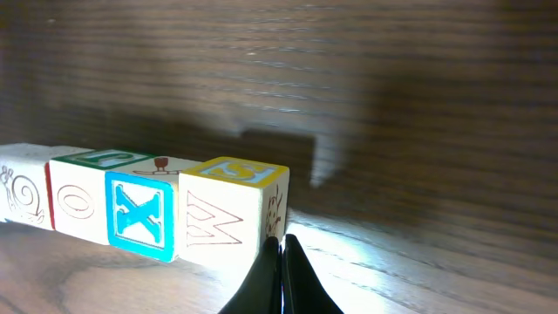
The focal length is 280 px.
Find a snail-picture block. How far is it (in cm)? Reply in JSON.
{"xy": [233, 187], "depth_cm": 8.3}
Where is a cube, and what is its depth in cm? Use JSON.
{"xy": [26, 208], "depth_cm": 11.0}
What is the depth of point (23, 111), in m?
0.150
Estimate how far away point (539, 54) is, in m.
0.080
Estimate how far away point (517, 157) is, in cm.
8.6
